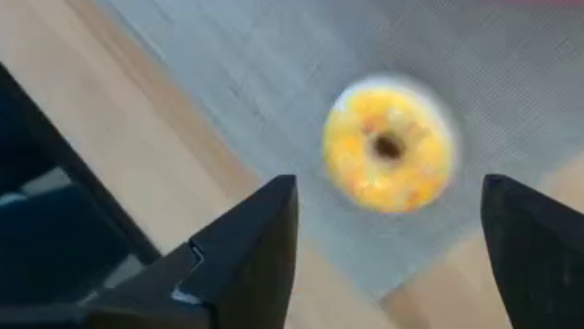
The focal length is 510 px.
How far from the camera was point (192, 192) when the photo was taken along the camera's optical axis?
0.27 m

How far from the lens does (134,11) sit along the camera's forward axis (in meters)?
0.23

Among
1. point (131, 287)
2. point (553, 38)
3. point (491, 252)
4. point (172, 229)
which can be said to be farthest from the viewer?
point (172, 229)

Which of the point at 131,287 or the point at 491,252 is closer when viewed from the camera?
the point at 131,287

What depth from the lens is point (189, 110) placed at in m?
0.24

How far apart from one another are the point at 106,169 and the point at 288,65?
139 mm

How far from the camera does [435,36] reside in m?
0.17

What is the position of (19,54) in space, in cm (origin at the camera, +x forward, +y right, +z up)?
(28.8, -14.5, 6.0)

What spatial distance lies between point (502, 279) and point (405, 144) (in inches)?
3.30

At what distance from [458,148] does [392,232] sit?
50 mm

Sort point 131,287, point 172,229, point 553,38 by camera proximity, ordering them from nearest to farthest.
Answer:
point 131,287 < point 553,38 < point 172,229

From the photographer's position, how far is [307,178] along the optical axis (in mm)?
223

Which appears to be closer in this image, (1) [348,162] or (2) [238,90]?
(1) [348,162]

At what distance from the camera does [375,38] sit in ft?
0.59

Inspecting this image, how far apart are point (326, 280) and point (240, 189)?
0.06m

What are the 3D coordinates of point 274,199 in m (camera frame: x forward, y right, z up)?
(0.094, -0.003, -0.006)

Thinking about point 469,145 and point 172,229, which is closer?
point 469,145

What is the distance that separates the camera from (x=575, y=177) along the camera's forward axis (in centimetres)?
16.3

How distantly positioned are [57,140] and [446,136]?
0.23 meters

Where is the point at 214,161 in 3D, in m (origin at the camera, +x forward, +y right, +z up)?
(0.248, -0.035, 0.002)

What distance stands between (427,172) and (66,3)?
0.19 meters

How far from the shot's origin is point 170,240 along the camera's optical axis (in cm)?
29.0

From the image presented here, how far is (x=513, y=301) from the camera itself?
3.58 inches
